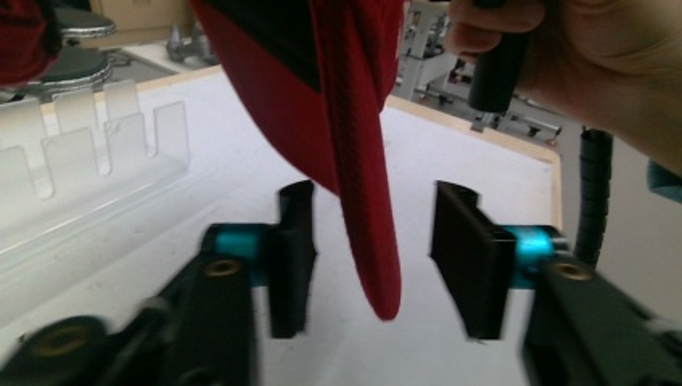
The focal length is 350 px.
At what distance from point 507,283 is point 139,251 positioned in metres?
0.242

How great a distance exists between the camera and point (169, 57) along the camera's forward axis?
2372mm

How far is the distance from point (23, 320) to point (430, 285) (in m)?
0.251

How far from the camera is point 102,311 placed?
202mm

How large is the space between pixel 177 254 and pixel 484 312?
222mm

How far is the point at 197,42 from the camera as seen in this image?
223.2 centimetres

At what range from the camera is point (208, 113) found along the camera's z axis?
43.0cm

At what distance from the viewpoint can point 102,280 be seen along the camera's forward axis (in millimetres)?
218

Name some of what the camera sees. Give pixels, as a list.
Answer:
- clear plastic rack (87, 161)

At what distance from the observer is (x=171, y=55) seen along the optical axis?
2.331 m

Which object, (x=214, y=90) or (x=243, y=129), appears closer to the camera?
(x=243, y=129)

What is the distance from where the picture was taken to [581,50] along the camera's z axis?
0.171m

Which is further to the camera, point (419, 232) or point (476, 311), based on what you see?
point (419, 232)

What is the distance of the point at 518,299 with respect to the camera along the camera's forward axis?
264mm

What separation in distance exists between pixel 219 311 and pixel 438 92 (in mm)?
2761

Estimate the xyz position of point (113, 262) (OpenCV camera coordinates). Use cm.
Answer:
(-15.1, 4.6, 23.0)

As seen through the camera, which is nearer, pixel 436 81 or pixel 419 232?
pixel 419 232

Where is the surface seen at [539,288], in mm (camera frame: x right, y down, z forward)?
(40, 19, 69)
